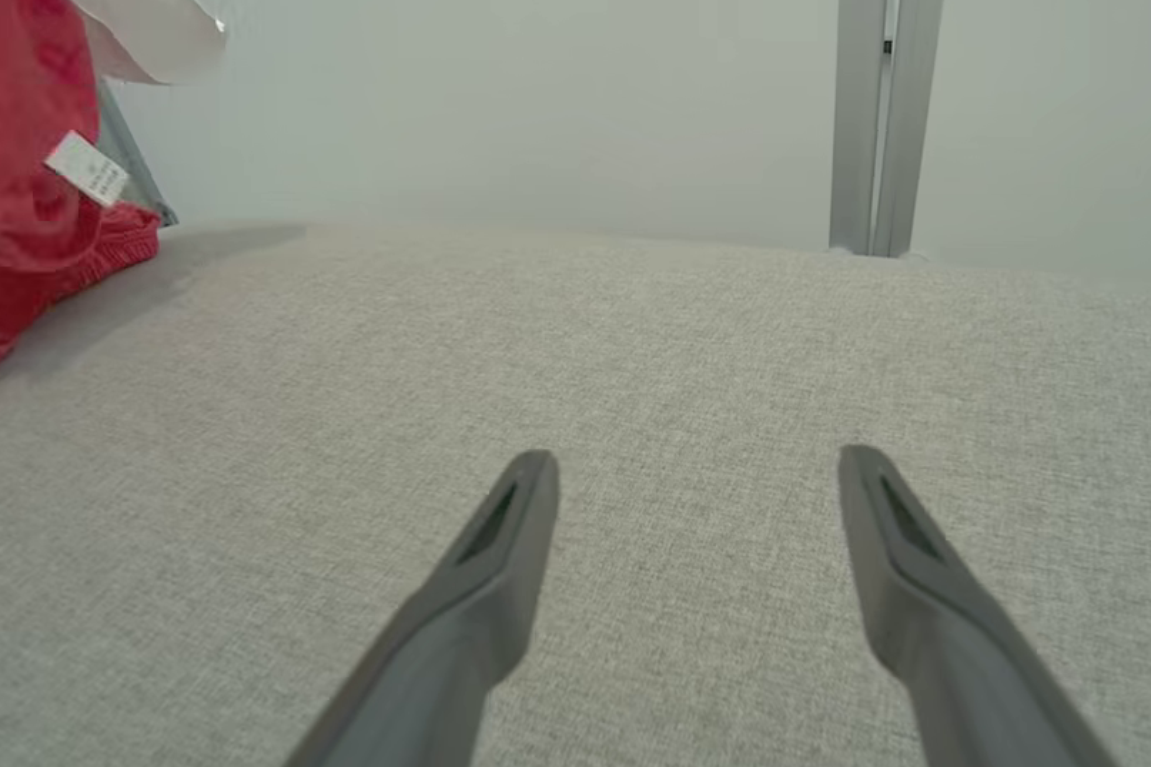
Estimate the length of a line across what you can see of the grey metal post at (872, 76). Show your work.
True span ≈ 7.6 cm
Edge pixels: (836, 75), (931, 79)
Span in pixels = √((931 - 836)² + (79 - 75)²) = 95 px
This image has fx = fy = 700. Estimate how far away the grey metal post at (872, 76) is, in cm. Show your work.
Distance from the camera = focal length · true span / span in pixels = 700 · 7.6 / 95 = 56.0 cm
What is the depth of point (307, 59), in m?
0.776
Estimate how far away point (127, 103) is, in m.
0.922
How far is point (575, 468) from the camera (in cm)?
23.0
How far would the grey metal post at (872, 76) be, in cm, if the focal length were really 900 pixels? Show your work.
Distance from the camera = focal length · true span / span in pixels = 900 · 7.6 / 95 = 72.0 cm
